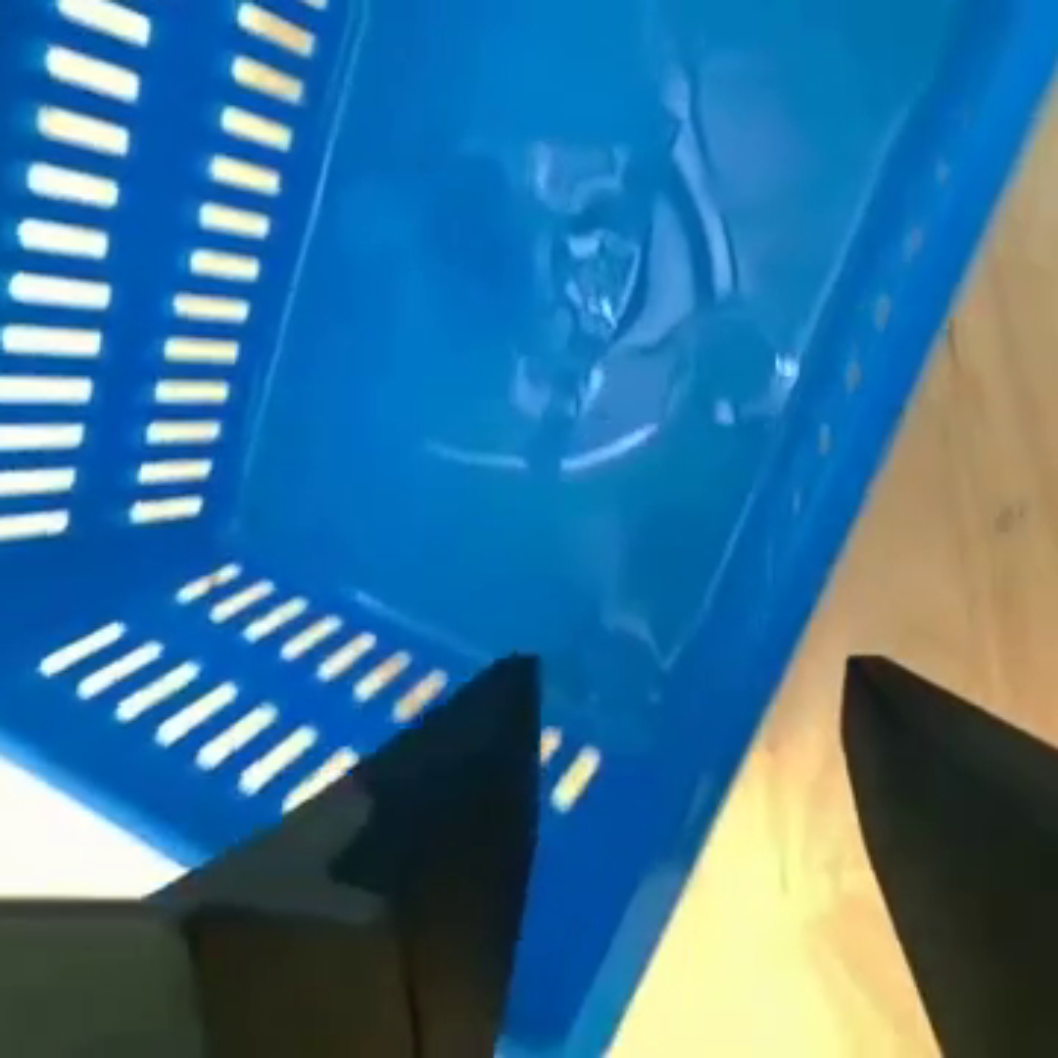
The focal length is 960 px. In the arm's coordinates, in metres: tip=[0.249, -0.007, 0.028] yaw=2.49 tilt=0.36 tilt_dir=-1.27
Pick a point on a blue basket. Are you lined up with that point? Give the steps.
Blue basket: at (424, 298)
Spot straight below the gripper: (707, 704)
Offset right in the image ≈ -0.054 m
Offset up in the image ≈ 0.052 m
Image right, in the arm's axes = (cos(yaw), sin(yaw)) = (cos(2.49), sin(2.49)) = (-0.795, 0.606)
Image up, in the arm's axes = (-sin(yaw), cos(yaw)) = (-0.606, -0.795)
Move = offset right × image right + offset up × image up = -0.054 × (-0.795, 0.606) + 0.052 × (-0.606, -0.795) = (0.011, -0.074) m
Target = tip + move = (0.249, -0.007) + (0.011, -0.074) = (0.260, -0.081) m
Length of the move = √(0.011² + (-0.074)²) = 0.075 m
Lined up (within 0.02 m)? 0.075 ≥ 0.02, so no
